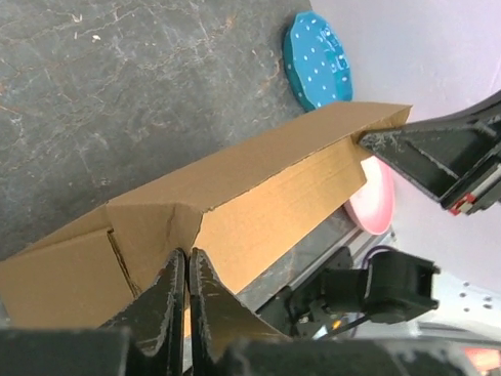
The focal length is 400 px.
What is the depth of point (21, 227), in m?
0.32
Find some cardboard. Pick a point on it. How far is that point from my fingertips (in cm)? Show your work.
Where the fingertips would meet: at (187, 254), depth ≈ 14.9 cm
Cardboard: at (242, 205), depth ≈ 21.8 cm
Forward = object depth - fingertip depth = 21.8 - 14.9 = 6.9 cm
Right of the fingertips ≈ 2.9 cm
Down from the fingertips ≈ -1.8 cm
Straight-line distance = √(forward² + right² + down²) = √(6.9² + 2.9² + (-1.8)²) = 7.7 cm
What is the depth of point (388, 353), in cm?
3.2
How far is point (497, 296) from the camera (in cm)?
48.8
